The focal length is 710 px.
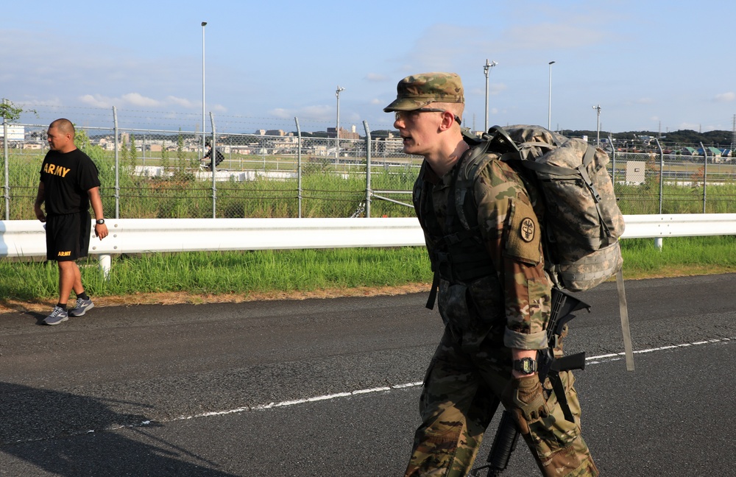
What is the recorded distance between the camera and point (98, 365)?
18.6 ft

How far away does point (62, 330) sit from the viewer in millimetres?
6809

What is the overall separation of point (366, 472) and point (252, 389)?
5.10 ft

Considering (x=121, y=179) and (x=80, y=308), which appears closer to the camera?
(x=80, y=308)

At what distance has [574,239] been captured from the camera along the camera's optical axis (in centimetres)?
264

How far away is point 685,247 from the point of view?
1288 centimetres

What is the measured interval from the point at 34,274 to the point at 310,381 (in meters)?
4.61

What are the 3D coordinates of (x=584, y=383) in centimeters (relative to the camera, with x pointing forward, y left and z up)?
(547, -166, -111)

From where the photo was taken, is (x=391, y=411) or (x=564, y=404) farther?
(x=391, y=411)

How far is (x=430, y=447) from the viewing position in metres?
2.76

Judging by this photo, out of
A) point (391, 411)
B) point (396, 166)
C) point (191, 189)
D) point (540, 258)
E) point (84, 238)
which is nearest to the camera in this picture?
point (540, 258)

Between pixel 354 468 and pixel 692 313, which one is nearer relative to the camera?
pixel 354 468

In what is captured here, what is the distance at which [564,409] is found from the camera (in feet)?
9.01

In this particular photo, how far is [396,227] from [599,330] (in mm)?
4346

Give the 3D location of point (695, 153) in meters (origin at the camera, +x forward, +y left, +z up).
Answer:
(20.23, -9.29, 2.41)

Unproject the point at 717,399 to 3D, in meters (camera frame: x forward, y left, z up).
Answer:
(5.17, -2.53, -1.16)

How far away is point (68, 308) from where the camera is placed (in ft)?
25.1

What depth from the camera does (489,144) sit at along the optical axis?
2719 millimetres

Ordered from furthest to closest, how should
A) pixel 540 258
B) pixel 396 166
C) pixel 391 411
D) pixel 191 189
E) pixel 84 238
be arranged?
pixel 396 166, pixel 191 189, pixel 84 238, pixel 391 411, pixel 540 258

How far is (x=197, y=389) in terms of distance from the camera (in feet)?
16.7

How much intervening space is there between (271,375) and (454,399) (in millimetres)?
2902

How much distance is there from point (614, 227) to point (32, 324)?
20.1 ft

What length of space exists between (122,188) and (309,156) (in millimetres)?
3685
